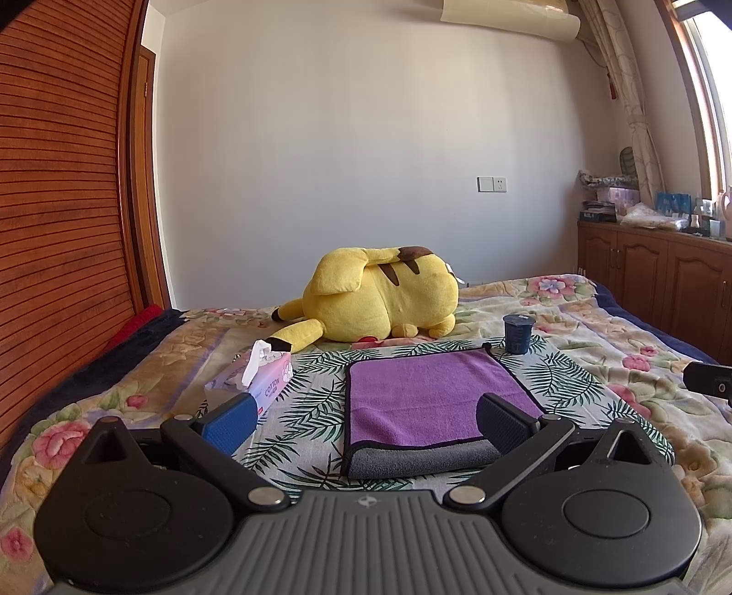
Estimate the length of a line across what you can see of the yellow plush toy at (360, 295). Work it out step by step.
Physical size ≈ 21.3 cm
Endpoints: (356, 248), (365, 336)
Size in the image = √((365 − 356)² + (336 − 248)²) = 88 px
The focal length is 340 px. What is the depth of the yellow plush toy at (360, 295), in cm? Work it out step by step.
Distance = focal length × physical size / size in the image = 340 × 21.3 / 88 = 82.3 cm
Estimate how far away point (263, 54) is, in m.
1.42
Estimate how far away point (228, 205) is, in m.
1.69
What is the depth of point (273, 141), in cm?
159.2
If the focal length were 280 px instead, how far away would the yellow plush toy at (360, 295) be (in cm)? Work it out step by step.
Distance = focal length × physical size / size in the image = 280 × 21.3 / 88 = 67.8 cm
